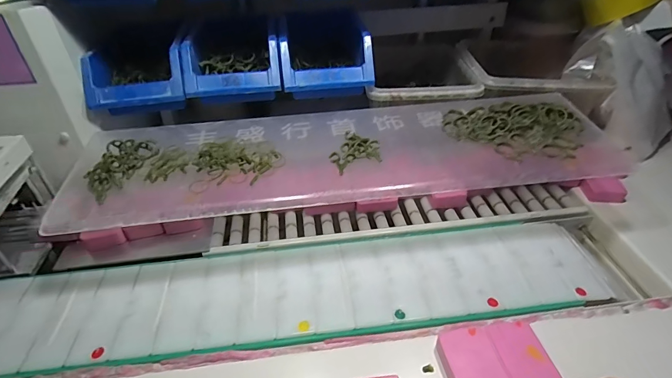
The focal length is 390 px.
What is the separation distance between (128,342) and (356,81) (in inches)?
15.67

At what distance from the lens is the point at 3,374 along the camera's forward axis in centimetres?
34.7

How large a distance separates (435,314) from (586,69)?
479mm

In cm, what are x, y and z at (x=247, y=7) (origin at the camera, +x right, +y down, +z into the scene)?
(-14.3, -29.3, 62.0)

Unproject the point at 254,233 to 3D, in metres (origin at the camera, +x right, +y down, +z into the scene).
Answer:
(-0.104, 0.057, 0.493)

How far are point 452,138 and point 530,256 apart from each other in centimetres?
15.9

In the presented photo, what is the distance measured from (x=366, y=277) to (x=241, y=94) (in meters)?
0.293

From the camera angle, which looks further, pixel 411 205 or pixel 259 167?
pixel 411 205

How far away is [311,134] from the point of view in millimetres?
475

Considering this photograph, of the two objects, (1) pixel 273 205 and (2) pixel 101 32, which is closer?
(1) pixel 273 205

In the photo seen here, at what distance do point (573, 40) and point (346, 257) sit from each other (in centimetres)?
54.5

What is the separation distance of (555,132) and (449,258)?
0.198 m

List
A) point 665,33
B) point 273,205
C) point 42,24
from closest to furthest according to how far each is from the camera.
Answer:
point 273,205
point 42,24
point 665,33

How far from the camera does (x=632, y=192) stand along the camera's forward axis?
0.543 meters

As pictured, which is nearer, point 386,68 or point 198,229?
point 198,229

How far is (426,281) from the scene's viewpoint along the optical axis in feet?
1.351

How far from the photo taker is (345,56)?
602mm

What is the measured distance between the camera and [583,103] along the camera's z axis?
61.4cm

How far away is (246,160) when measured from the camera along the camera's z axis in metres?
0.427

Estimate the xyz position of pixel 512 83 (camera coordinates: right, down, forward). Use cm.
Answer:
(25.1, -15.0, 54.8)

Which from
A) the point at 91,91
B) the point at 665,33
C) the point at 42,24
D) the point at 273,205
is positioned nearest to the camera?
the point at 273,205

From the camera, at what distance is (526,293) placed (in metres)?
0.398

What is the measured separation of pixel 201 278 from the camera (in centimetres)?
42.3
